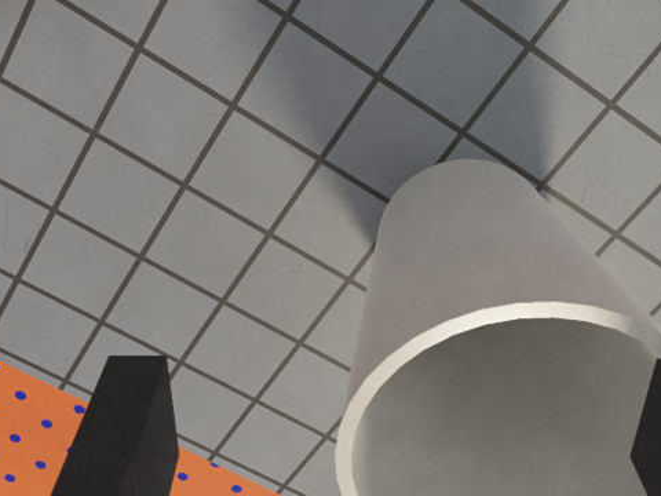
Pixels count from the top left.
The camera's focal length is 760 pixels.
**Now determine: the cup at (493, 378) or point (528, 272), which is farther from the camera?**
the cup at (493, 378)

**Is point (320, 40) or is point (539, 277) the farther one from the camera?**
point (320, 40)

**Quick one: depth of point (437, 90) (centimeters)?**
approximately 20.0 centimeters

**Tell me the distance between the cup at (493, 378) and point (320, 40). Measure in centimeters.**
approximately 10.0 centimeters

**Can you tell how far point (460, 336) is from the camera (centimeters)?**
approximately 21.7 centimeters

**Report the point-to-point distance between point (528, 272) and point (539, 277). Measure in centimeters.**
approximately 0.3 centimeters

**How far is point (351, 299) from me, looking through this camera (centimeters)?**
approximately 23.2 centimeters

